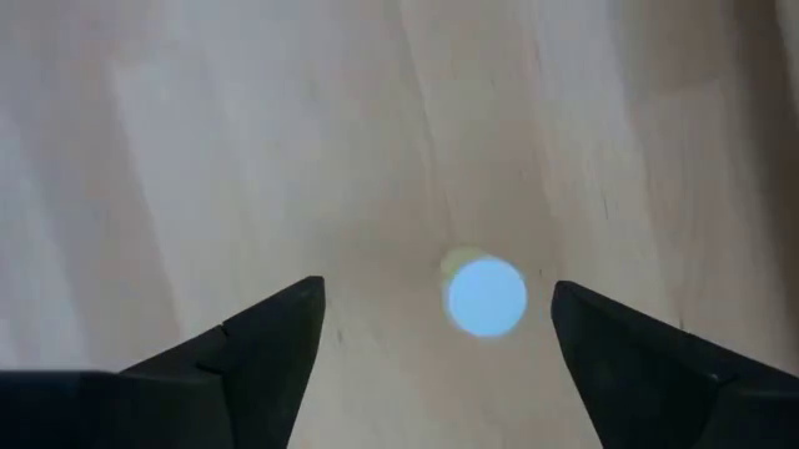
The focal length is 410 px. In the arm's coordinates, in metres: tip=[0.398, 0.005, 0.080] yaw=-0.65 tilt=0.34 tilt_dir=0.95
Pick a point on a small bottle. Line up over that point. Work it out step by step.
Small bottle: at (485, 297)
Where the gripper would land: (427, 267)
Gap right in the picture: about 0.016 m
Gap up in the picture: about -0.003 m
Picture right, in the arm's axes = (cos(yaw), sin(yaw)) = (cos(-0.65), sin(-0.65)) = (0.796, -0.605)
Picture up, in the arm's axes = (-sin(yaw), cos(yaw)) = (0.605, 0.796)
Move = gap right * picture right + gap up * picture up = 0.016 * (0.796, -0.605) + (-0.003) * (0.605, 0.796) = (0.011, -0.012) m
Goal = tip + move = (0.398, 0.005) + (0.011, -0.012) = (0.409, -0.007) m
Distance to move = sqrt(0.011^2 + (-0.012)^2) = 0.016 m
Lined up to begin with (within 0.02 m)? 0.016 < 0.02, so yes
